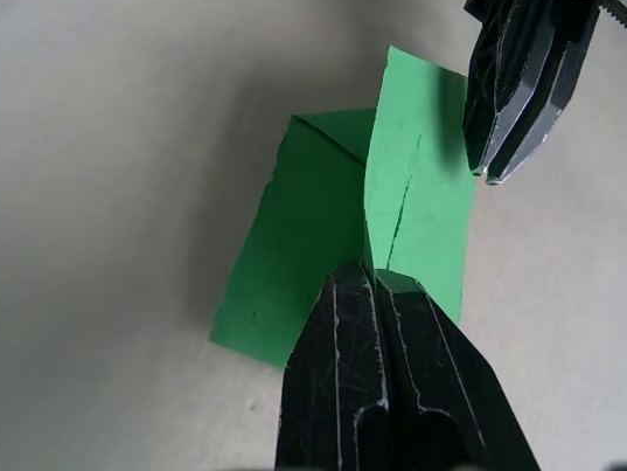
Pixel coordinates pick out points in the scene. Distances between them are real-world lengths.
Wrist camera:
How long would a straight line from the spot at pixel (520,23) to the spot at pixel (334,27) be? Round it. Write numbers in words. six centimetres
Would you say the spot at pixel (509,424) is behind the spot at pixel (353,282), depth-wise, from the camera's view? no
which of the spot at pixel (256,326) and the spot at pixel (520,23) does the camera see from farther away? the spot at pixel (520,23)
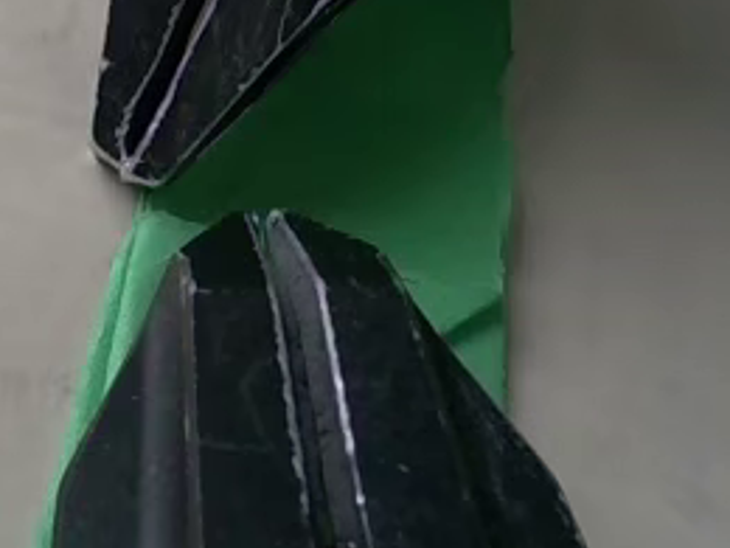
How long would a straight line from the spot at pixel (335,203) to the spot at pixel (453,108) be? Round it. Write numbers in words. two centimetres
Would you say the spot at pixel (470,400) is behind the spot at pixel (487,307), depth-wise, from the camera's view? no
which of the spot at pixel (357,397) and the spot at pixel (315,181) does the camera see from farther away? the spot at pixel (315,181)
